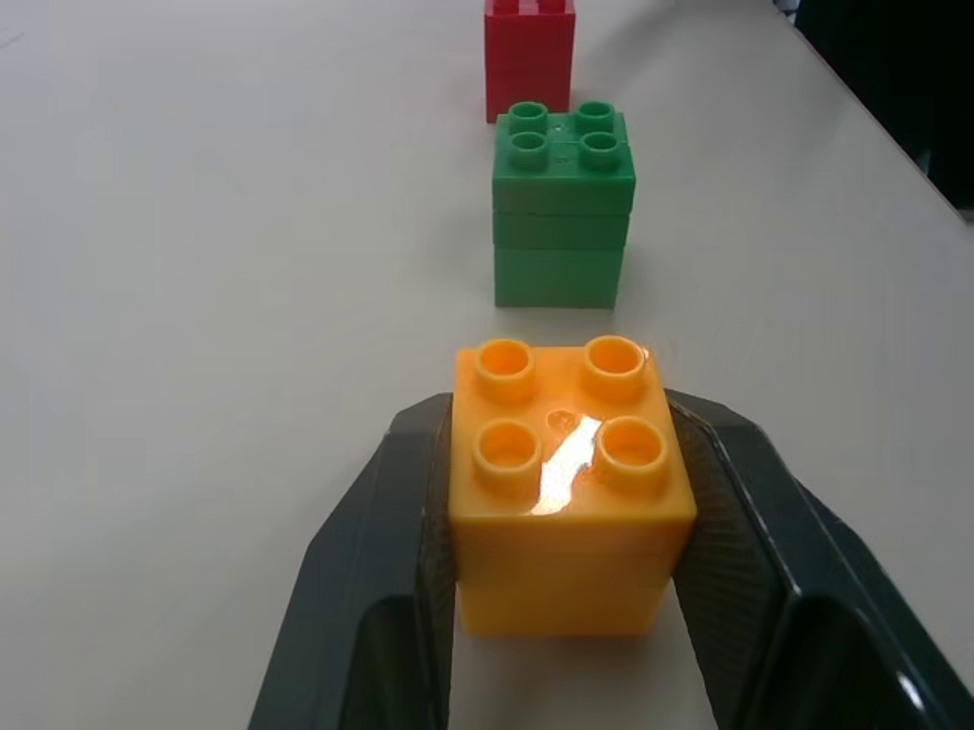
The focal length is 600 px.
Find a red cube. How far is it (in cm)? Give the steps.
Position in the image: (530, 52)
Edges: (484, 61), (571, 61)
Apparent size = 571 - 484 = 87 px
True size: about 2.9 cm
Distance = focal length * true size / apparent size = 600 * 2.9 / 87 = 20.0 cm
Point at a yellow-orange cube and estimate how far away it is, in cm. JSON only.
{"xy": [565, 481], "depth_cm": 7.6}
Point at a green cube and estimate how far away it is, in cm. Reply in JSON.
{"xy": [559, 207], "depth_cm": 13.0}
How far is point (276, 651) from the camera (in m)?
0.057
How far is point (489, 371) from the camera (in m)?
0.091
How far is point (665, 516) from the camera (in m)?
0.073
